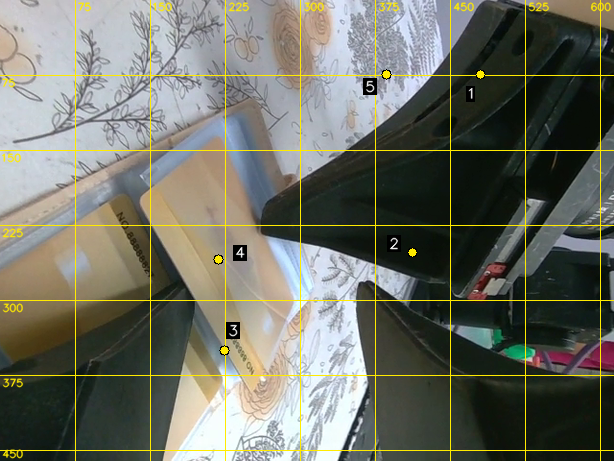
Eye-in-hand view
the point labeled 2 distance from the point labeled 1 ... 7.3 cm
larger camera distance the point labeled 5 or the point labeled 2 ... the point labeled 5
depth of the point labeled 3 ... 15.7 cm
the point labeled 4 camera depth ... 15.1 cm
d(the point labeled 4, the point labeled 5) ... 26.5 cm
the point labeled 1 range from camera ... 14.2 cm
